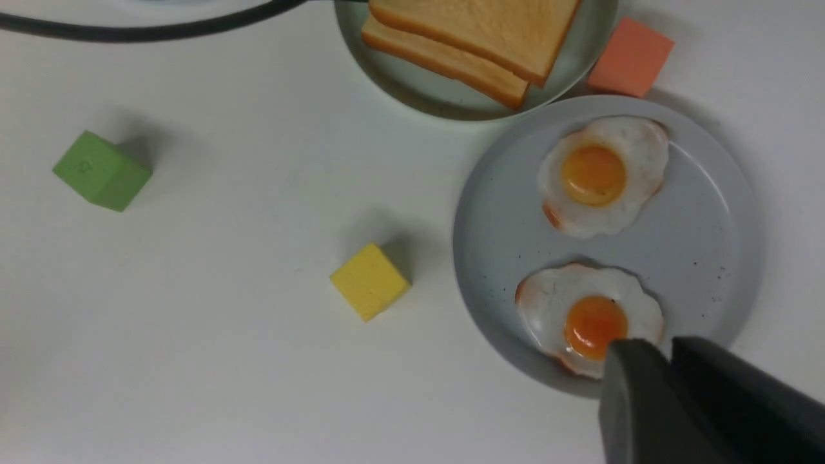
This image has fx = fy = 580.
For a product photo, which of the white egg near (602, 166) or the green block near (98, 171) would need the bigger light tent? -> the white egg
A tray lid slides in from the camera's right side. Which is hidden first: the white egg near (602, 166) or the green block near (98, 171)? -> the white egg
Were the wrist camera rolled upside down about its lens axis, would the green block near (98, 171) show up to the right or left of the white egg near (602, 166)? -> right
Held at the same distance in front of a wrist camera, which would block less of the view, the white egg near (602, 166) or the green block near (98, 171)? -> the green block
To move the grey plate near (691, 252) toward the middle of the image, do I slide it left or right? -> left
